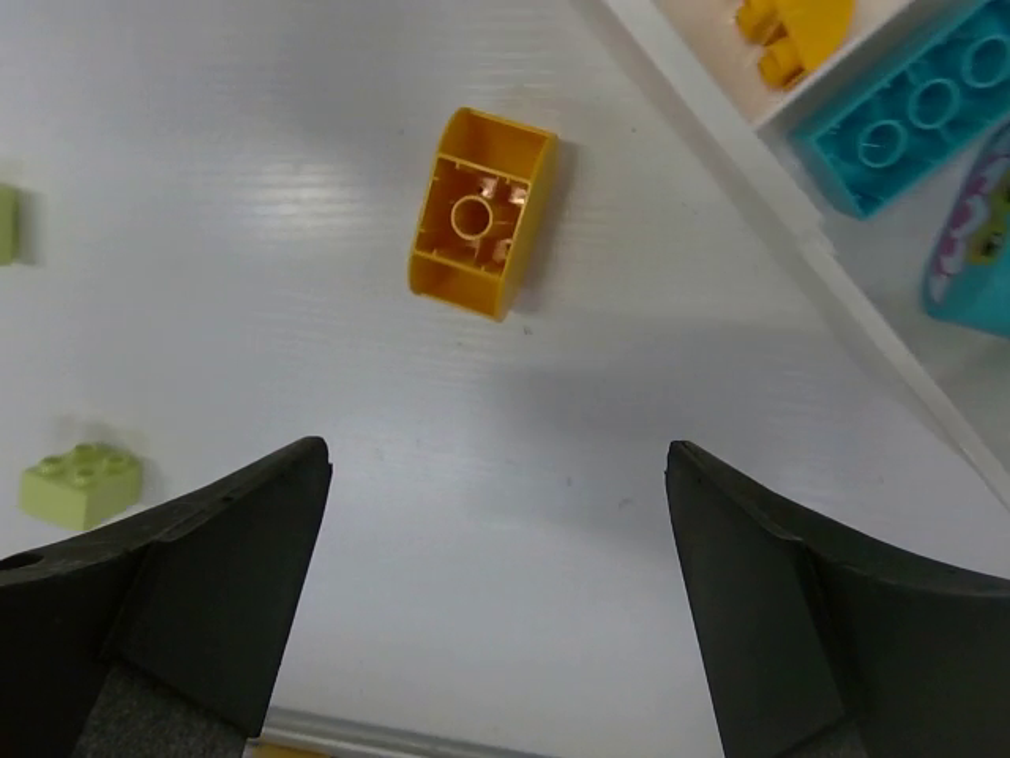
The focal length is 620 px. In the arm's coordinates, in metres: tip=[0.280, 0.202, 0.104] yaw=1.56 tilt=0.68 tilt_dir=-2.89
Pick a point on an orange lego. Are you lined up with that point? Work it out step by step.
Orange lego: pixel (493, 174)
Going straight down, the gripper lands at: (554, 373)
Error right in the picture ≈ -0.013 m
Error up in the picture ≈ 0.069 m
Picture right, in the arm's axes = (cos(yaw), sin(yaw)) = (cos(1.56), sin(1.56)) = (0.011, 1.000)
Picture up, in the arm's axes = (-sin(yaw), cos(yaw)) = (-1.000, 0.011)
Move = error right · picture right + error up · picture up = -0.013 · (0.011, 1.000) + 0.069 · (-1.000, 0.011) = (-0.069, -0.012) m
Target = tip + move = (0.280, 0.202) + (-0.069, -0.012) = (0.211, 0.190) m
Length of the move = √((-0.069)² + (-0.012)²) = 0.070 m
Lined up (within 0.02 m)? 0.070 ≥ 0.02, so no
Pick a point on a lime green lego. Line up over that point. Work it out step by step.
Lime green lego: pixel (74, 490)
Going straight down, the gripper lands at: (554, 373)
Error right in the picture ≈ -0.191 m
Error up in the picture ≈ -0.050 m
Picture right, in the arm's axes = (cos(yaw), sin(yaw)) = (cos(1.56), sin(1.56)) = (0.011, 1.000)
Picture up, in the arm's axes = (-sin(yaw), cos(yaw)) = (-1.000, 0.011)
Move = error right · picture right + error up · picture up = -0.191 · (0.011, 1.000) + (-0.050) · (-1.000, 0.011) = (0.048, -0.192) m
Target = tip + move = (0.280, 0.202) + (0.048, -0.192) = (0.328, 0.010) m
Length of the move = √(0.048² + (-0.192)²) = 0.198 m
Lined up already (within 0.02 m)? 0.198 ≥ 0.02, so no
